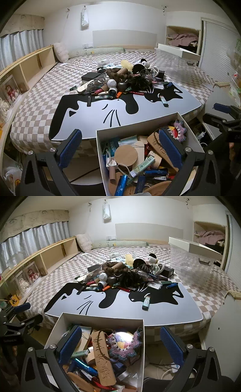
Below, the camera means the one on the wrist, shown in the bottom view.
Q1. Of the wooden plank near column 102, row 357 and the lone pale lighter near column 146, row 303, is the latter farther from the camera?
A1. yep

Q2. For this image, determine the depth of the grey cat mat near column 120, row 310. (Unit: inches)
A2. Roughly 14.2 in.

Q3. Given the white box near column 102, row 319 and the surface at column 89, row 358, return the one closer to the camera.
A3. Looks like the surface at column 89, row 358.

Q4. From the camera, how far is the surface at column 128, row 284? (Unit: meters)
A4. I'd say 0.480 m.

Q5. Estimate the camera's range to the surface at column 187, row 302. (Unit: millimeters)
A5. Looks like 346 mm.

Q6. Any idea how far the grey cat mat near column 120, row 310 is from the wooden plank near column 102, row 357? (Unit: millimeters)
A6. Best guess: 191 mm.

